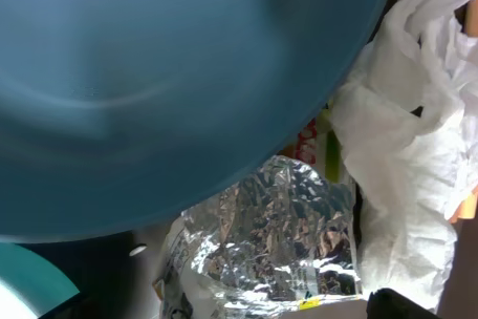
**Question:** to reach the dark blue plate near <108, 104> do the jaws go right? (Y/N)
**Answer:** N.

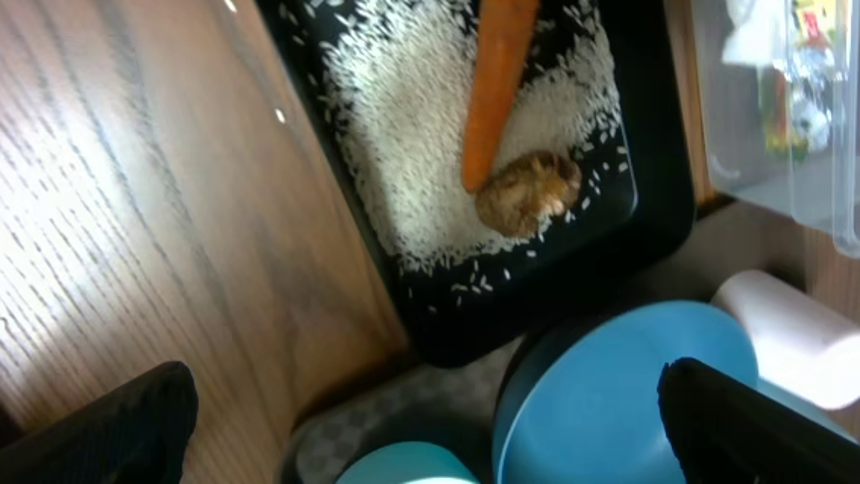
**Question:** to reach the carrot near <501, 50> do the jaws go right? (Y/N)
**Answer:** Y.

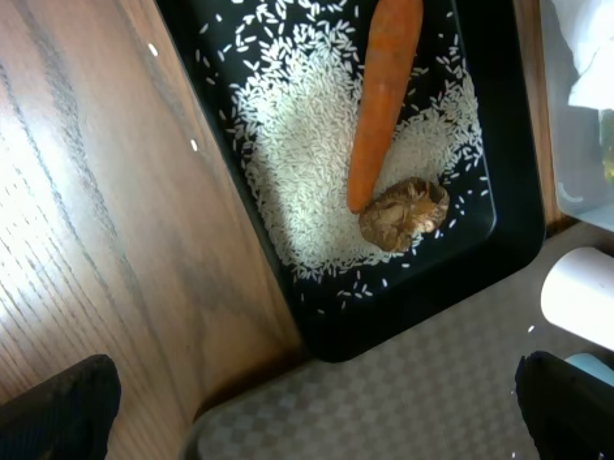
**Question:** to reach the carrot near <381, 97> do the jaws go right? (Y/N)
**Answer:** Y.

